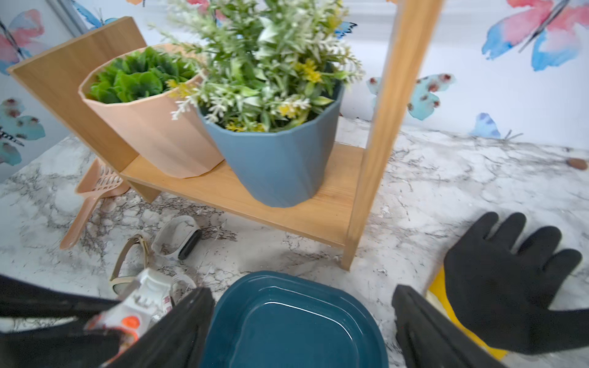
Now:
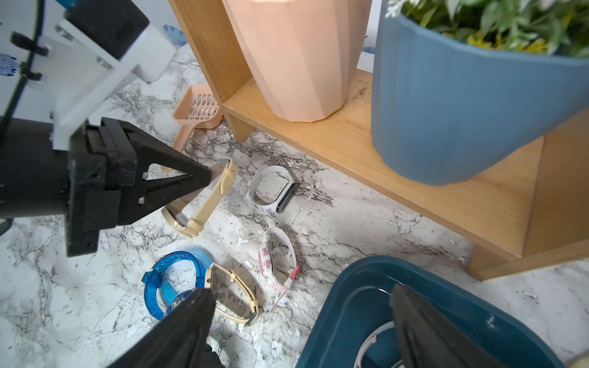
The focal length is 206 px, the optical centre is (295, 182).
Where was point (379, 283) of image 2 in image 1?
[267, 296]
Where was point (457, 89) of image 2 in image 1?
[238, 151]
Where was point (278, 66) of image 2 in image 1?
[146, 142]
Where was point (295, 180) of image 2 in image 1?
[201, 226]
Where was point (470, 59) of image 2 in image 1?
[230, 136]
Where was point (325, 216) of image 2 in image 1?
[230, 251]
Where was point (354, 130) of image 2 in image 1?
[235, 175]
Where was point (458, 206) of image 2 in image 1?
[306, 218]
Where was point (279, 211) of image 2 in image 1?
[181, 258]
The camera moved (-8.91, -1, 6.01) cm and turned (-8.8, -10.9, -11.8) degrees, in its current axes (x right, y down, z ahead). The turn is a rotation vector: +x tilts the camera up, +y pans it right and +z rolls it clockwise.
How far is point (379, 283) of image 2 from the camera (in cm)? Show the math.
Match in image 1: (267, 296)
Lens distortion: small, but non-square pixels can throw off triangulation
Depth ≈ 20.9 cm
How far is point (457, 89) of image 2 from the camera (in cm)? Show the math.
Match in image 1: (238, 151)
Lens distortion: small, but non-square pixels can throw off triangulation
Depth ≈ 10.6 cm
